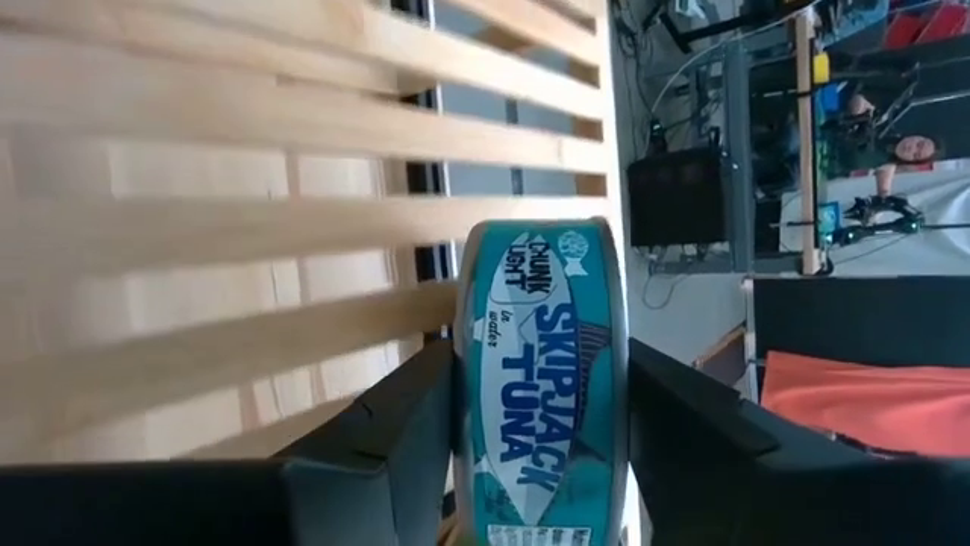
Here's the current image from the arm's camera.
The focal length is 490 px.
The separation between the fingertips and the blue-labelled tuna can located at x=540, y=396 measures 17 millimeters.
